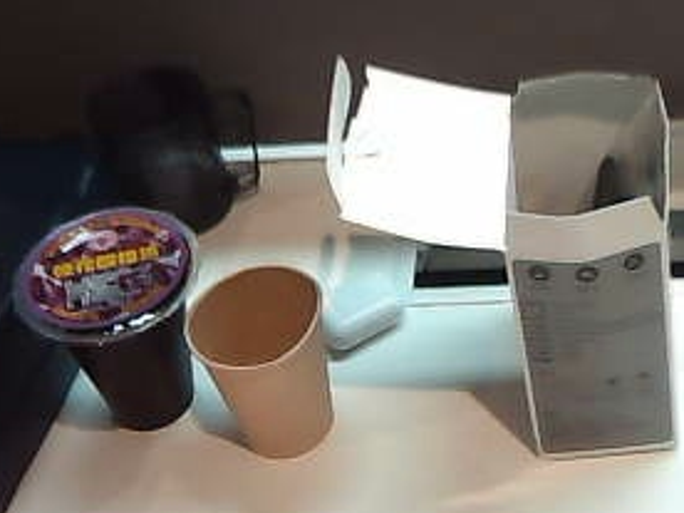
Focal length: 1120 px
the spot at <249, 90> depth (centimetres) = 82
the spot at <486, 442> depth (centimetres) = 65
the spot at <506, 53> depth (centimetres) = 76
